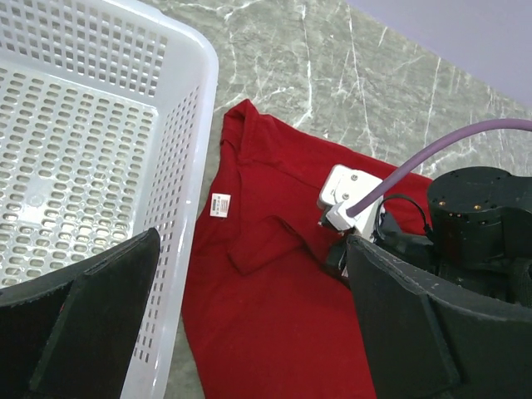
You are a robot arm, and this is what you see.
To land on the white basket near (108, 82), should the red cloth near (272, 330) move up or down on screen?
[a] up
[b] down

a

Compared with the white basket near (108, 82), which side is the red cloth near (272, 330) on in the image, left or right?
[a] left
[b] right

b

